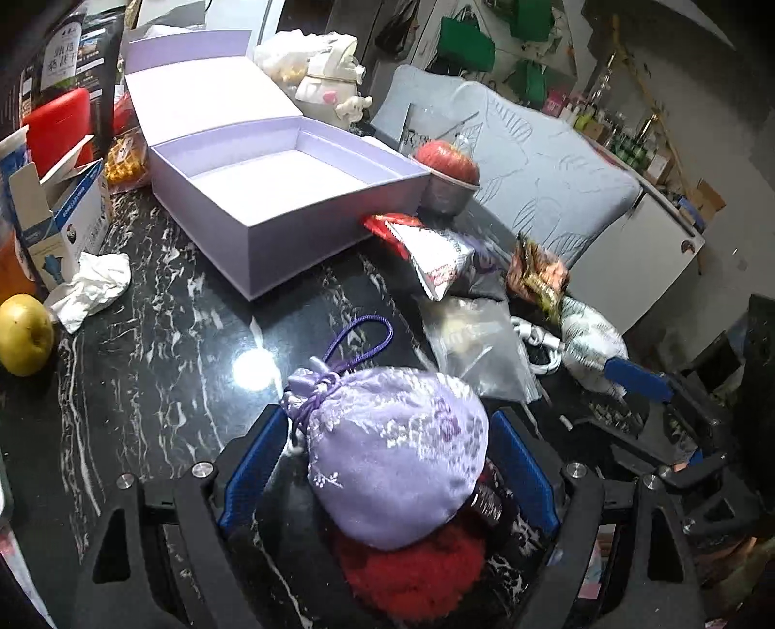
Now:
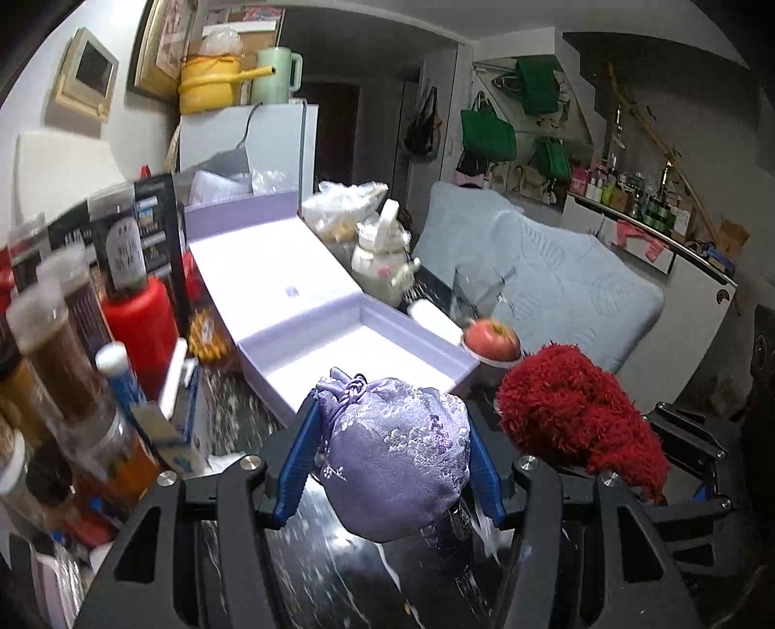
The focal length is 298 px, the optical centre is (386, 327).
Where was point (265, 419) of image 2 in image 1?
[163, 225]
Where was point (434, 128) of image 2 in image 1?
[410, 31]
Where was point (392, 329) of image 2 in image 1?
[330, 149]
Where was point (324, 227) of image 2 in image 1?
[272, 64]
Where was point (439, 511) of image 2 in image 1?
on the gripper
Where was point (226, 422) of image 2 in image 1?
[120, 232]
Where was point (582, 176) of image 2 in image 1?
[559, 100]
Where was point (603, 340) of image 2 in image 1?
[569, 215]
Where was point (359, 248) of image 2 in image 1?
[306, 77]
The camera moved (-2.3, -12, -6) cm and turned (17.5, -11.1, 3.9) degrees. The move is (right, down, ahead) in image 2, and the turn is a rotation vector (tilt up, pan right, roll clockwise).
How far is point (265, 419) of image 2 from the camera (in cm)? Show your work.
Same point in image 1: (163, 225)
Lens distortion: too large to triangulate
Estimated depth ≈ 32.1 cm
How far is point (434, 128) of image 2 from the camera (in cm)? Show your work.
Same point in image 1: (410, 31)
Lens distortion: too large to triangulate
Estimated depth ≈ 190.3 cm
